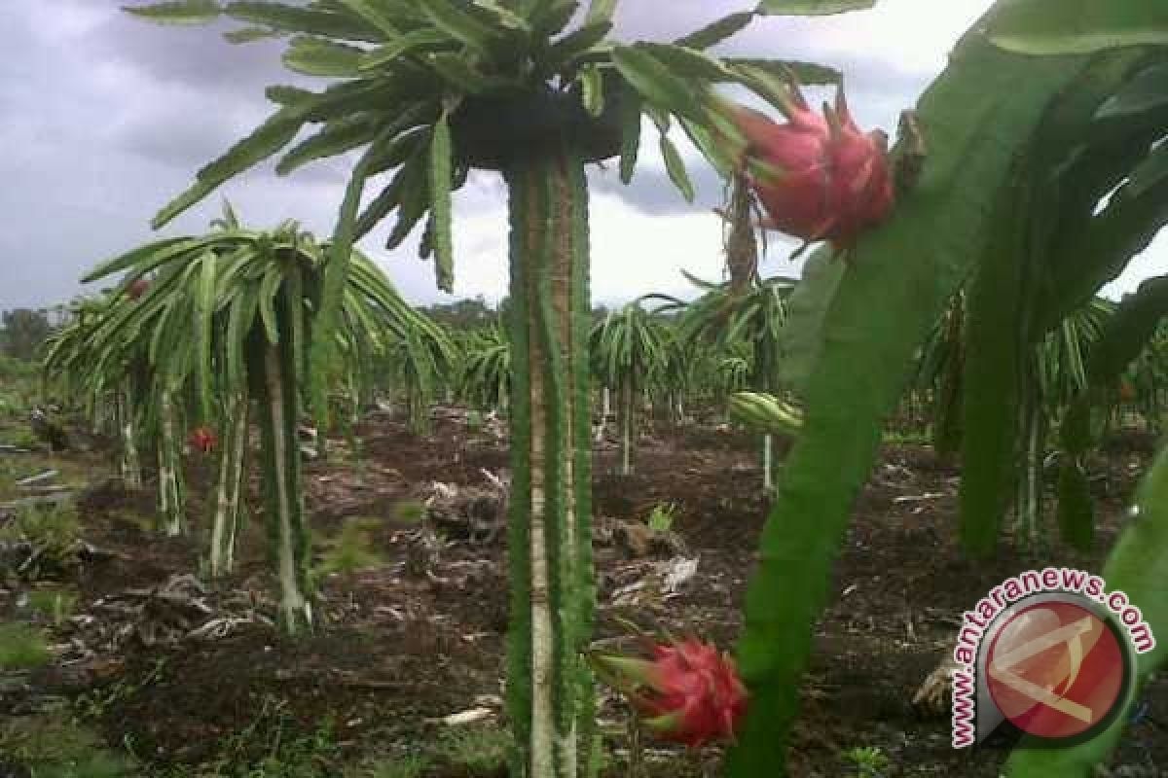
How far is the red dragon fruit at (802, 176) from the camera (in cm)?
67.9
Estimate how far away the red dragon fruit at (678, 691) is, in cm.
81.8
